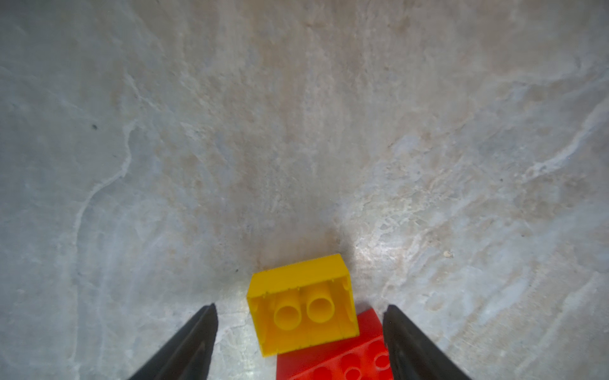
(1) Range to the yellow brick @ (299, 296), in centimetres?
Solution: 10.1 centimetres
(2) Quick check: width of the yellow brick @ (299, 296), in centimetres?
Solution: 4.7 centimetres
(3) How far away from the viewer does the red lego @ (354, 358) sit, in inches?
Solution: 4.3 inches
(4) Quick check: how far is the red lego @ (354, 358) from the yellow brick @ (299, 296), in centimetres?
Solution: 4.5 centimetres
